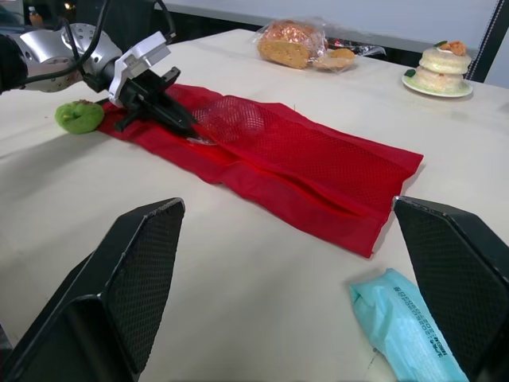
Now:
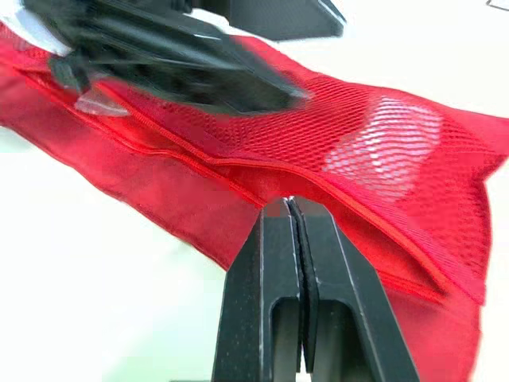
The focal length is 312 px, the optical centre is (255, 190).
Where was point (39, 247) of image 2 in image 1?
[202, 247]
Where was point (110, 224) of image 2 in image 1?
[240, 240]
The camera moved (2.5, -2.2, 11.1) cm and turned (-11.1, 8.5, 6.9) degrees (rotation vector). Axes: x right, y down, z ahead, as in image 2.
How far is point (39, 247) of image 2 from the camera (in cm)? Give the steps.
Match in image 1: (202, 247)
Lens distortion: small
Corrected for the turn = (202, 247) rotated by (11.1, -8.5, -6.9) degrees = (158, 196)
Parallax in x = 158 − 39 = 119 px
Pixels from centre = 158 − 255 = -97 px
Depth = (focal length × move right − pixels from centre × move ahead) / parallax = (312 × 2.5 − (-97) × 11.1) / 119 = (780 − (-1076.7)) / 119 = 1856.7 / 119 = 15.6 cm
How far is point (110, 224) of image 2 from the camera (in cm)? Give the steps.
Match in image 1: (240, 240)
Lens distortion: small
Corrected for the turn = (240, 240) rotated by (11.1, -8.5, -6.9) degrees = (196, 184)
Parallax in x = 196 − 110 = 86 px
Pixels from centre = 196 − 255 = -59 px
Depth = (focal length × move right − pixels from centre × move ahead) / parallax = (312 × 2.5 − (-59) × 11.1) / 86 = (780 − (-654.9)) / 86 = 1434.9 / 86 = 16.7 cm
